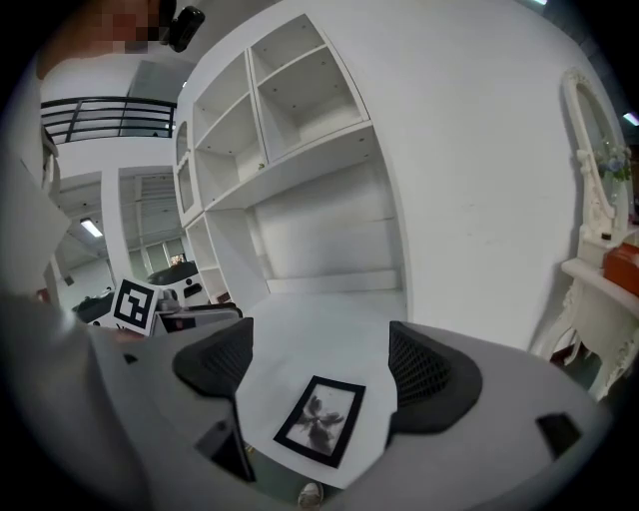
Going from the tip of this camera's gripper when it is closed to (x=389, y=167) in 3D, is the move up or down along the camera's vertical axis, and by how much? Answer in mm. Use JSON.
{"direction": "up", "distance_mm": 224}

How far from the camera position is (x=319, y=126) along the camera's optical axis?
50.3 cm

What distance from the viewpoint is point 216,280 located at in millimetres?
762

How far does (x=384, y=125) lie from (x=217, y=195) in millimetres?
716

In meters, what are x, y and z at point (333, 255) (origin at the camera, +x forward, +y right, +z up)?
(0.663, 0.065, -0.019)

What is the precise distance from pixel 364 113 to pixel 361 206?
13.32 inches

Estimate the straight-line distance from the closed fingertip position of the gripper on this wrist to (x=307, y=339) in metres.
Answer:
0.362

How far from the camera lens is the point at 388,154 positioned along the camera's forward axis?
0.263 m

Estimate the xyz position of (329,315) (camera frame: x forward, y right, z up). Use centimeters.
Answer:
(49.8, 3.7, -22.6)

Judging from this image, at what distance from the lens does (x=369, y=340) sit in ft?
1.120

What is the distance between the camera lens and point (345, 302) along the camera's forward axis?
554mm

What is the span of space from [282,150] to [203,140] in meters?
0.425

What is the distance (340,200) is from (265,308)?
588 mm

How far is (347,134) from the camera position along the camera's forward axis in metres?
0.286

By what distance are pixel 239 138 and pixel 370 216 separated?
698 mm

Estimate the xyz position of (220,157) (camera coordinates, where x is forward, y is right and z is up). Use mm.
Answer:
(618, -508, 481)

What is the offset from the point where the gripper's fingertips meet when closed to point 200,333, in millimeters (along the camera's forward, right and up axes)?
(-54, -47, 15)

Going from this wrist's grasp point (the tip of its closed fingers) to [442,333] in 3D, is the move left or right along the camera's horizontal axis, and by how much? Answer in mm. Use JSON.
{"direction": "right", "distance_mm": 64}

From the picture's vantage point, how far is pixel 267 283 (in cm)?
82.1

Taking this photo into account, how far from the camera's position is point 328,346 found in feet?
1.173

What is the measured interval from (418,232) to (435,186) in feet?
0.360

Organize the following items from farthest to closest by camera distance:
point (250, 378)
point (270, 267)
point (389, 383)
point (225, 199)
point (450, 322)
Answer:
1. point (270, 267)
2. point (225, 199)
3. point (450, 322)
4. point (250, 378)
5. point (389, 383)

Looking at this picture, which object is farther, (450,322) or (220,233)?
(220,233)

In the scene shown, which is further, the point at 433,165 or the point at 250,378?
the point at 250,378

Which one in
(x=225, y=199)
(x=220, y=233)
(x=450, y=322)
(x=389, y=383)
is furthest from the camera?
(x=220, y=233)

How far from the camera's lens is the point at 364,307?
490mm

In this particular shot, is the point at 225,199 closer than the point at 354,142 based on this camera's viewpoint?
No
